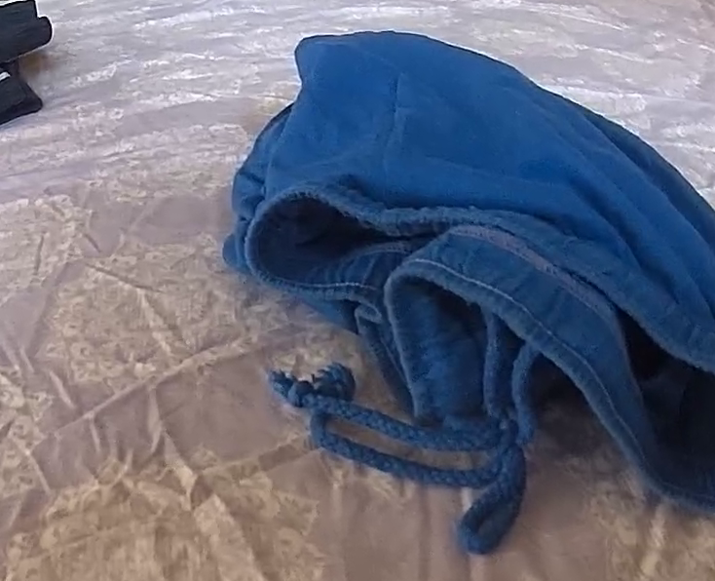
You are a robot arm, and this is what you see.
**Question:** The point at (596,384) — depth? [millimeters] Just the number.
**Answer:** 213

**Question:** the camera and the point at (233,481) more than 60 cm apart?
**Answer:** no

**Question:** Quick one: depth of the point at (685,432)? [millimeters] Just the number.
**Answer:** 240

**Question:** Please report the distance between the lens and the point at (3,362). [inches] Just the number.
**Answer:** 10.8

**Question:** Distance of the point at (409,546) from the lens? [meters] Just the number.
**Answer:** 0.213

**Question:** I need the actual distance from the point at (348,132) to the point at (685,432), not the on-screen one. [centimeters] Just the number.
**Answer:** 17.7

